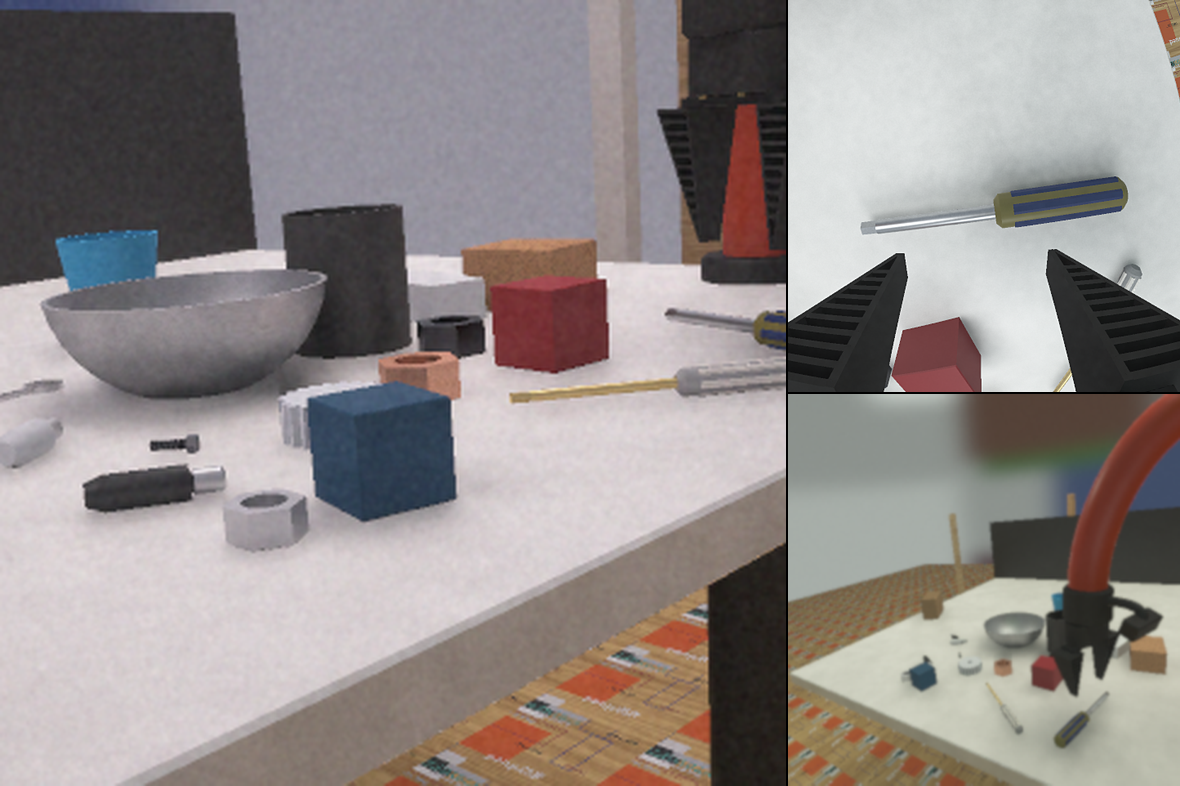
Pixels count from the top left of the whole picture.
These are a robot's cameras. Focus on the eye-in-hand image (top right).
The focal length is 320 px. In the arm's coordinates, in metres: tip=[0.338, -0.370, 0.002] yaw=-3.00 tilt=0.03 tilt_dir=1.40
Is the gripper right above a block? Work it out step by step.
Block: at (937, 359)
Spot straight below the gripper: (976, 221)
Offset right in the picture ≈ -0.027 m
Offset up in the picture ≈ -0.088 m
Picture right, in the arm's axes = (cos(yaw), sin(yaw)) = (cos(-3.00), sin(-3.00)) = (-0.990, -0.141)
Picture up, in the arm's axes = (-sin(yaw), cos(yaw)) = (0.141, -0.990)
Move = offset right * picture right + offset up * picture up = -0.027 * (-0.990, -0.141) + (-0.088) * (0.141, -0.990) = (0.014, 0.091) m
Goal = tip + move = (0.338, -0.370) + (0.014, 0.091) = (0.352, -0.279) m
Length of the move = sqrt(0.014^2 + 0.091^2) = 0.092 m
Lined up (within 0.02 m)? 0.092 >= 0.02, so no
